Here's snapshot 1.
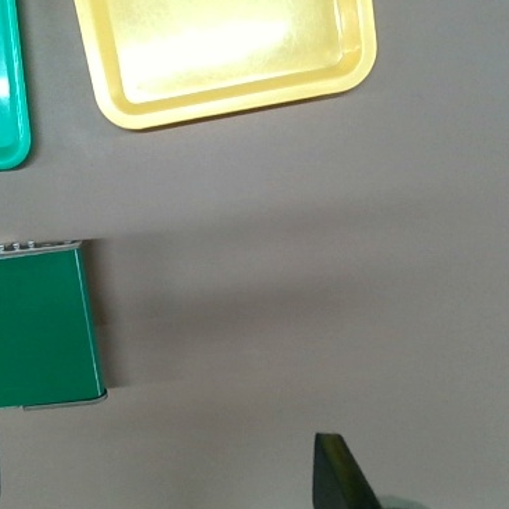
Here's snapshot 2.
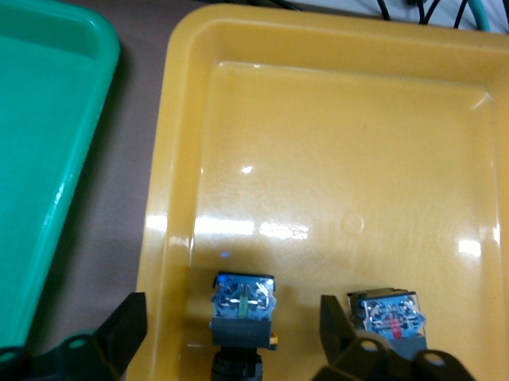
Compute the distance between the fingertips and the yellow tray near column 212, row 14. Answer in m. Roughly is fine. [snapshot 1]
0.45
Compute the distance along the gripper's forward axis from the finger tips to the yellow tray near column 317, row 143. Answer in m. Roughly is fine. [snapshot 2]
0.07
